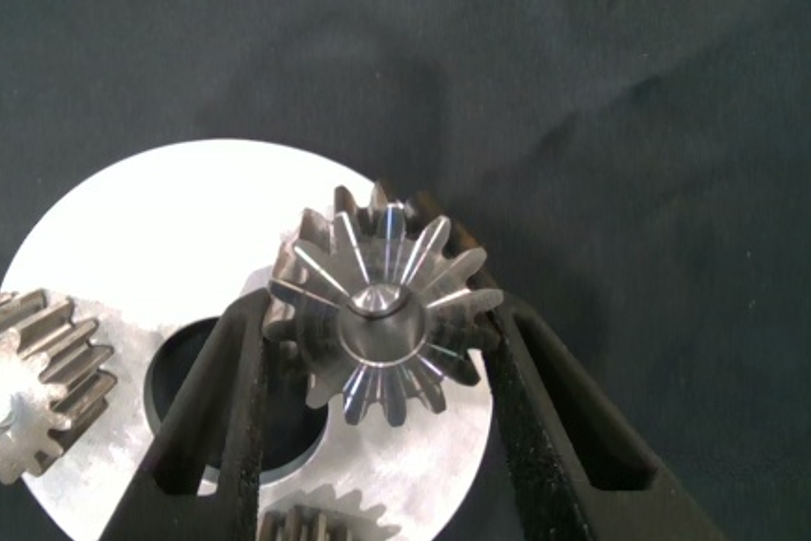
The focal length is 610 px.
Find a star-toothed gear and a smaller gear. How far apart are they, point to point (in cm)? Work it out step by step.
Star-toothed gear: pixel (377, 308), depth ≈ 10.6 cm
Smaller gear: pixel (4, 374), depth ≈ 13.5 cm
Difference in the image plane ≈ 8.2 cm
Depth difference = 13.5 - 10.6 = 2.9 cm
Straight-line distance = √(difference in the image plane² + depth difference²) = √(8.2² + 2.9²) = 8.7 cm
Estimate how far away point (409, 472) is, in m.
0.168
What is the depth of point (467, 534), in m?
0.180
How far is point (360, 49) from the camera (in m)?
0.142
